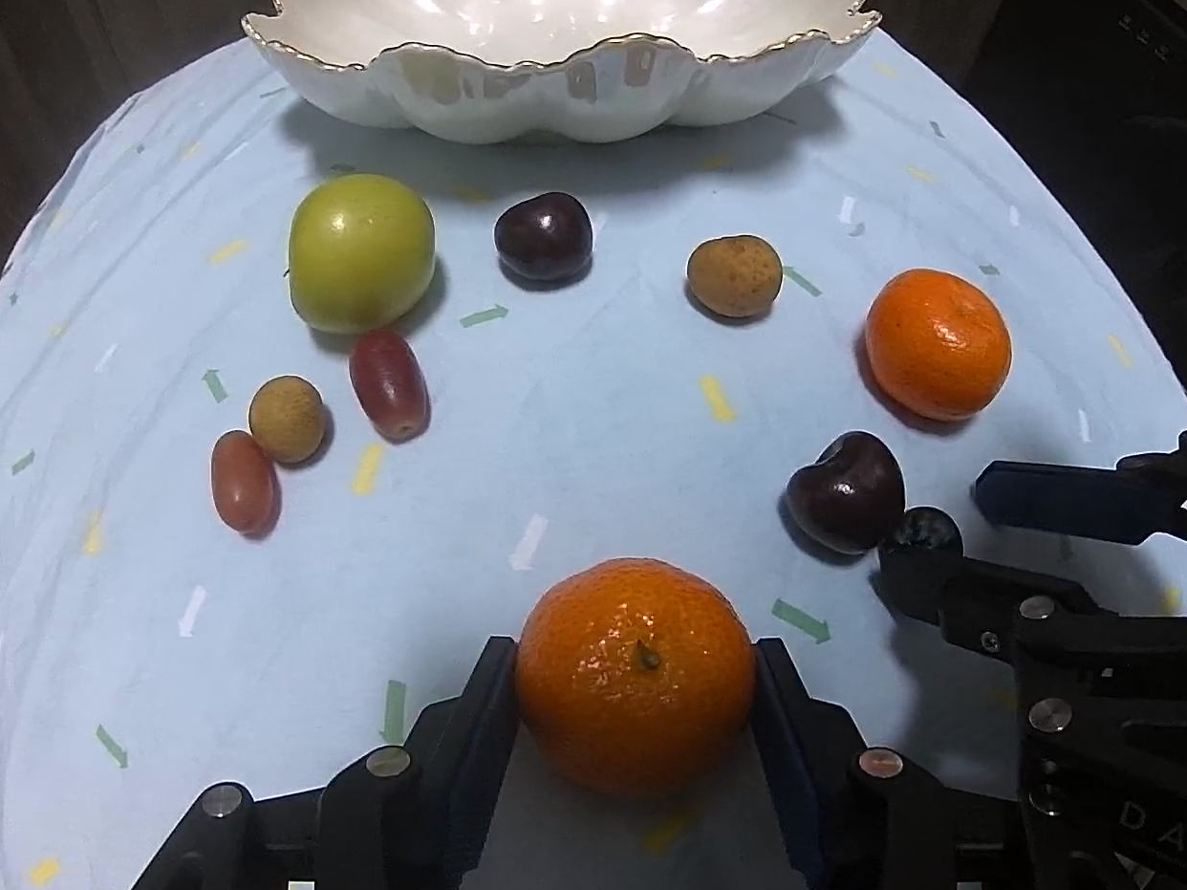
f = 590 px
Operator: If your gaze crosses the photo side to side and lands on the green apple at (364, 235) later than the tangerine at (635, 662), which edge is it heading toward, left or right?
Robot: left
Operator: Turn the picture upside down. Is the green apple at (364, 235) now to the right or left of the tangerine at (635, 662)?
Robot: right
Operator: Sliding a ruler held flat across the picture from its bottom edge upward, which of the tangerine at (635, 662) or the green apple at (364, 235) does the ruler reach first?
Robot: the tangerine
